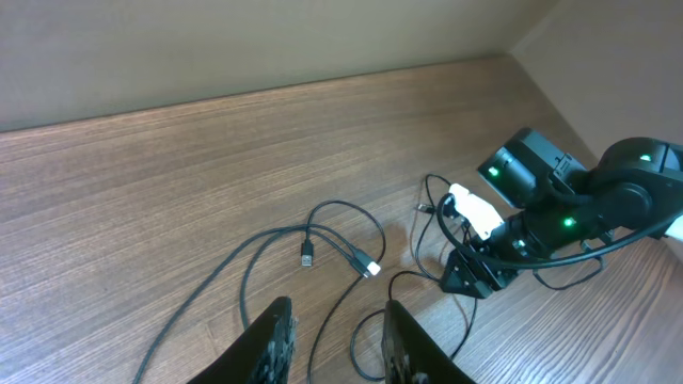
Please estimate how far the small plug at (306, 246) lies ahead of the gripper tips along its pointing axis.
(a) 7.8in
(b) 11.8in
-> (b)
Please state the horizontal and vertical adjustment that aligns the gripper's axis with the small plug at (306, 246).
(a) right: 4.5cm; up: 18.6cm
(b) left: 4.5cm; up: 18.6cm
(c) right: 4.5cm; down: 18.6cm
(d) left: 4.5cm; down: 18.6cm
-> (d)
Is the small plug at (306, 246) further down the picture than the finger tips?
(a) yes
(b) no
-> (b)
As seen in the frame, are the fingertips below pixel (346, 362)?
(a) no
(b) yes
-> (a)
